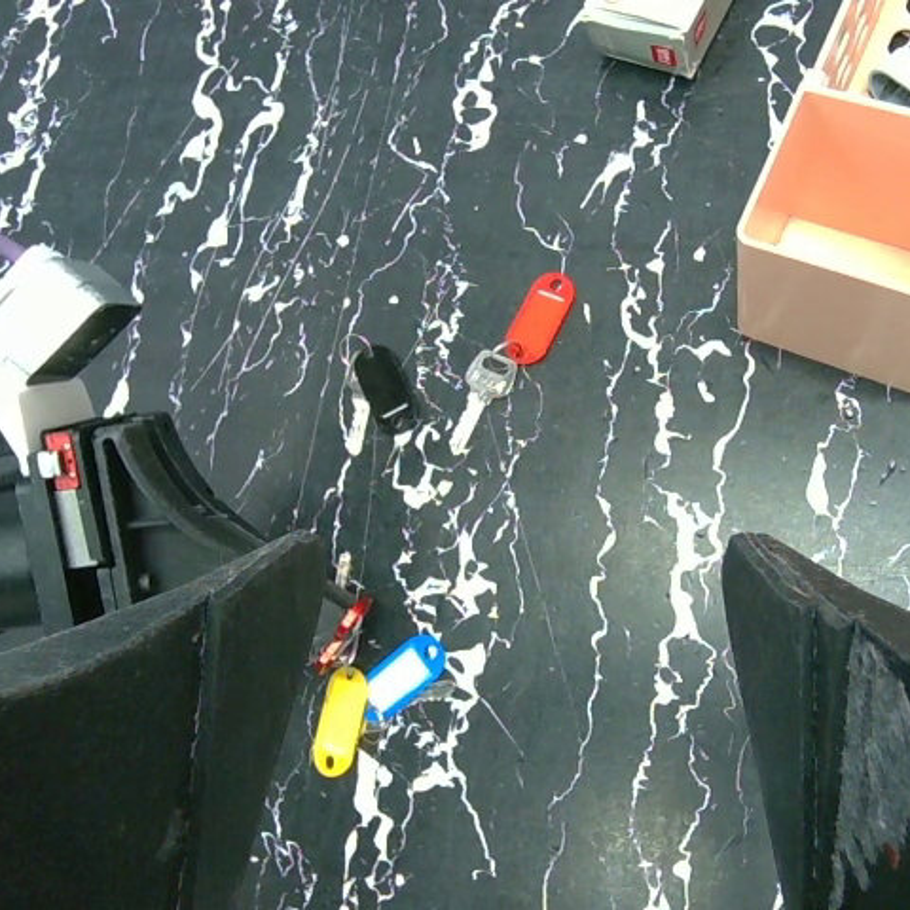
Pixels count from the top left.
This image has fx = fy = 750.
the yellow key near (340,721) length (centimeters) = 5.0
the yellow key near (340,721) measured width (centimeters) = 2.1
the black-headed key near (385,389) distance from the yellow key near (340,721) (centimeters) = 15.6
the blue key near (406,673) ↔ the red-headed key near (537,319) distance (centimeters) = 17.5
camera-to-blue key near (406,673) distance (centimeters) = 33.6
